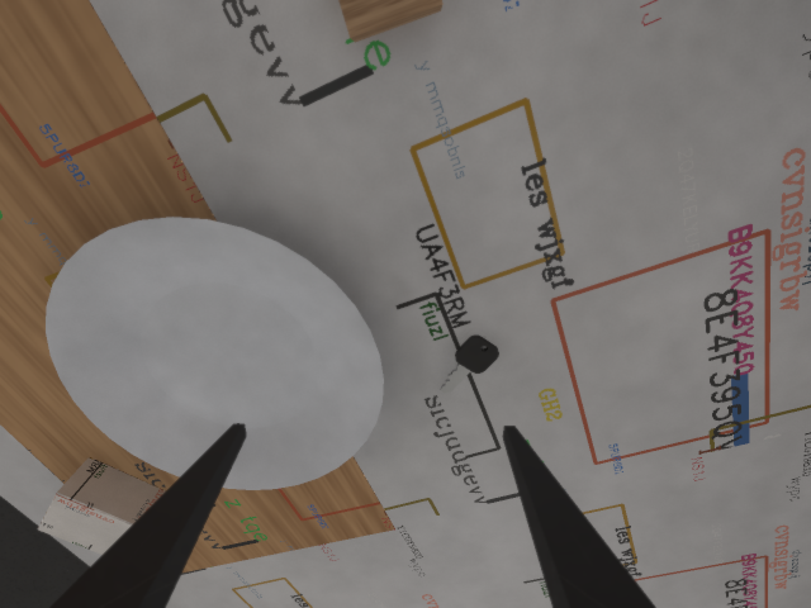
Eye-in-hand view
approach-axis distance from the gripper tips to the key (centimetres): 8.4
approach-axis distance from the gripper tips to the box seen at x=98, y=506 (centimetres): 7.1
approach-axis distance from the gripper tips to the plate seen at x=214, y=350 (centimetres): 8.7
